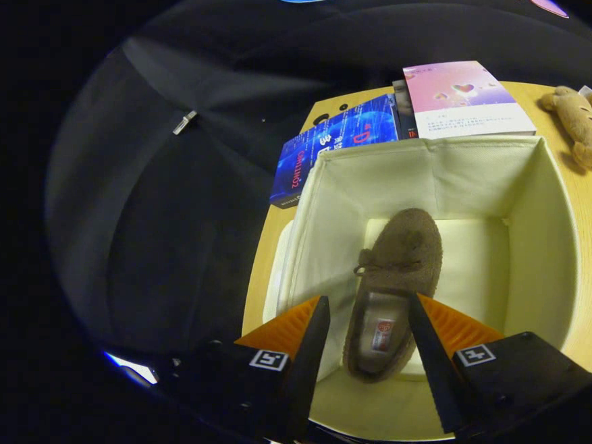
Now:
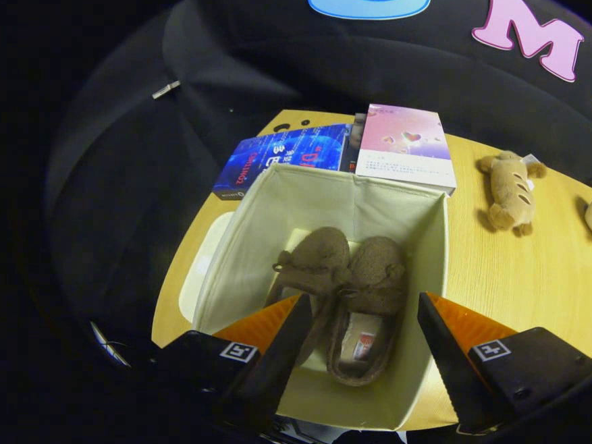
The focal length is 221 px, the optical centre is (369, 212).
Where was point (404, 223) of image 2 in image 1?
[498, 185]
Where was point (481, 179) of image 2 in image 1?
[549, 119]
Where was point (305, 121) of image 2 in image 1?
[343, 106]
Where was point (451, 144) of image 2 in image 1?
[507, 87]
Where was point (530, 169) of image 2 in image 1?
[591, 101]
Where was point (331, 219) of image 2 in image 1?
[409, 200]
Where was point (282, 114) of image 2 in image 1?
[316, 106]
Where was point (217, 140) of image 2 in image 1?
[262, 153]
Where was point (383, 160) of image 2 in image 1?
[446, 118]
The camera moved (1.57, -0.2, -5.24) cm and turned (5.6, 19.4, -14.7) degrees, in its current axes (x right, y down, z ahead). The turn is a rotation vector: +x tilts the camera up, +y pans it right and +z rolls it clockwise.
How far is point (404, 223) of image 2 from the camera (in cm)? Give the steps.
Same point in image 1: (498, 185)
Lens distortion: too large to triangulate
Estimated depth ≈ 27.6 cm
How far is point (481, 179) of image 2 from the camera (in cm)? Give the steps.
Same point in image 1: (549, 119)
Lens distortion: too large to triangulate
Estimated depth ≈ 47.3 cm
